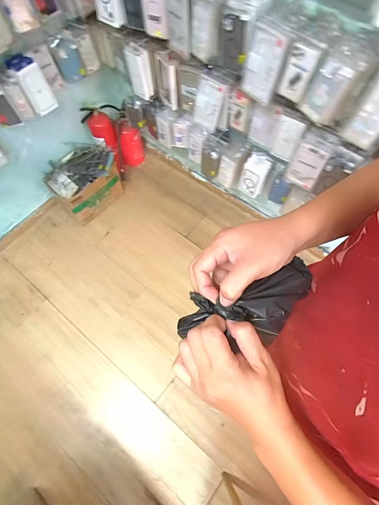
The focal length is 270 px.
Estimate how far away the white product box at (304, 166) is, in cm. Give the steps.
Opposite edges: (316, 147), (295, 185)
True span: about 15.6 cm
Apparent span = sqrt((316 - 295)^2 + (185 - 147)^2) = 43 px
Depth = focal length * true span / apparent span = 270 * 15.6 / 43 = 98.0 cm
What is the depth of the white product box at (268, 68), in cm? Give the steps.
Opposite edges: (274, 28), (253, 98)
True span: about 22.0 cm
Apparent span = sqrt((274 - 253)^2 + (98 - 28)^2) = 73 px
Depth = focal length * true span / apparent span = 270 * 22.0 / 73 = 81.4 cm
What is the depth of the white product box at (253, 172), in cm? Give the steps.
Opposite edges: (263, 153), (246, 195)
True span: about 20.7 cm
Apparent span = sqrt((263 - 246)^2 + (195 - 153)^2) = 45 px
Depth = focal length * true span / apparent span = 270 * 20.7 / 45 = 124.2 cm
